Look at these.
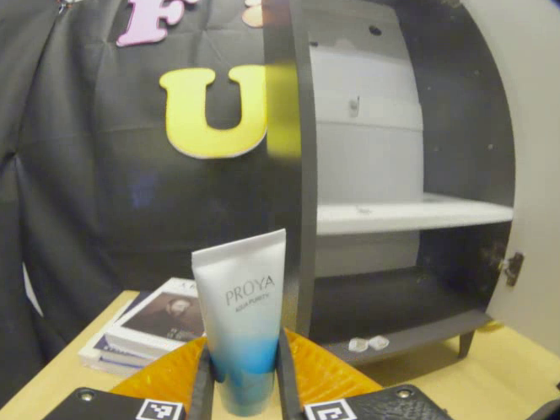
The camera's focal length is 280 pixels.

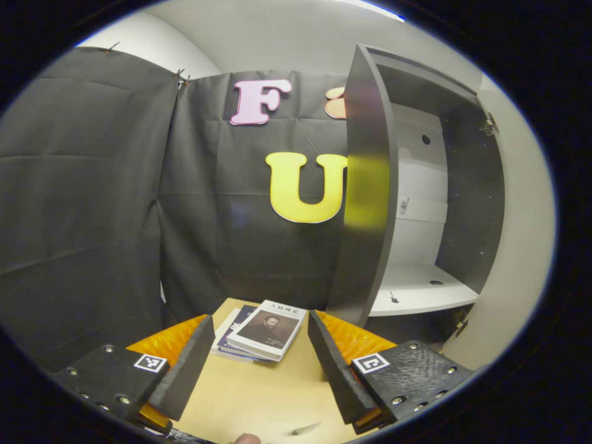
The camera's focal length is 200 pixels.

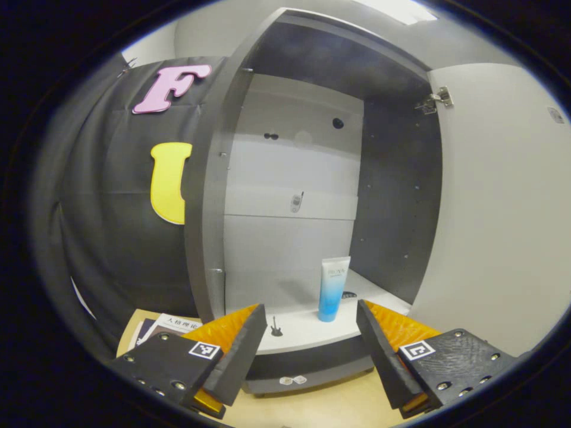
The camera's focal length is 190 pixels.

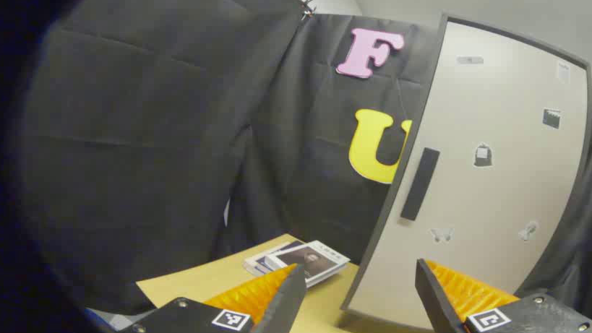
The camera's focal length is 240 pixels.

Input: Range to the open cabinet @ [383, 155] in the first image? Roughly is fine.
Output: about 22 in
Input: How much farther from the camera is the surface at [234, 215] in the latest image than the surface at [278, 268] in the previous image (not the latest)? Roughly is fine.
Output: 28 in
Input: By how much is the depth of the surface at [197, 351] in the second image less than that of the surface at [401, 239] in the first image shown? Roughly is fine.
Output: 19 in
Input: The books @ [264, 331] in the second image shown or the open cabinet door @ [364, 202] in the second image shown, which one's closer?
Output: the open cabinet door
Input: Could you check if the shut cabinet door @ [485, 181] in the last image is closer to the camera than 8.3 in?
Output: nope
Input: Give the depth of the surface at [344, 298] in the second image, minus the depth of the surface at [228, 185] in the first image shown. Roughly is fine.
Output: -11 in
